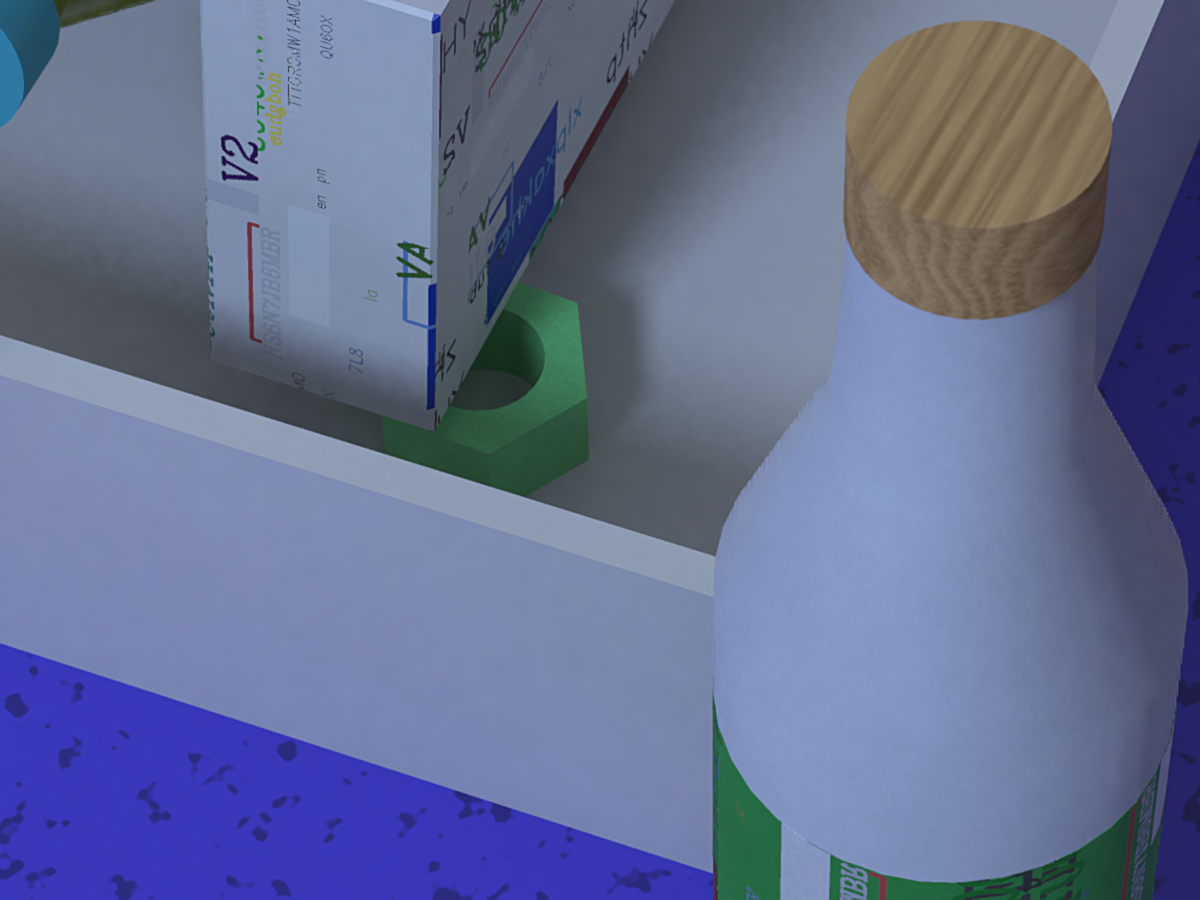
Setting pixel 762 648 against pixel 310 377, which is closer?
pixel 762 648

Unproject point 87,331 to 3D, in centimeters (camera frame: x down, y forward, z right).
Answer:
(-1.9, 89.4, -8.3)

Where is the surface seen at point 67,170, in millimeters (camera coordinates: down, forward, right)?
(-46, 913, -88)

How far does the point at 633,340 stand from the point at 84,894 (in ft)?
0.428

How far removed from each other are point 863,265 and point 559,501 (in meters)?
0.244

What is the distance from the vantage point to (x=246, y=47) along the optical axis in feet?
2.650

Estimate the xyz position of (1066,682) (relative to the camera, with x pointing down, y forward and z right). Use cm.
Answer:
(2.8, 67.8, 5.7)

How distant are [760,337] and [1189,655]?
89 millimetres

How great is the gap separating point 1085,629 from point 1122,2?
0.185m

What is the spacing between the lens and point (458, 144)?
0.819 metres

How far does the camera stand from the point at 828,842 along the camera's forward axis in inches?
27.67

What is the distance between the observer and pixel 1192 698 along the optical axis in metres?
0.854

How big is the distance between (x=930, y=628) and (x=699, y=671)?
126mm

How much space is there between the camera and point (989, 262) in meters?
0.621

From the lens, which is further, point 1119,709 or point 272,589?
point 272,589

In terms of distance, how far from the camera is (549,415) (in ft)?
2.829

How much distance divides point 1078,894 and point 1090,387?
86 mm

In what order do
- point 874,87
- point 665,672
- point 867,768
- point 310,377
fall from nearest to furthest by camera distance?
point 874,87
point 867,768
point 665,672
point 310,377

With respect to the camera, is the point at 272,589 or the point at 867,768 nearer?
the point at 867,768

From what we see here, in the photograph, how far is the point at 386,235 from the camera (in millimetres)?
826

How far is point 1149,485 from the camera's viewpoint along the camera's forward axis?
2.271 ft

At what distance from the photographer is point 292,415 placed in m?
0.884

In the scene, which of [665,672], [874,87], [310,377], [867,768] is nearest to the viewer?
[874,87]
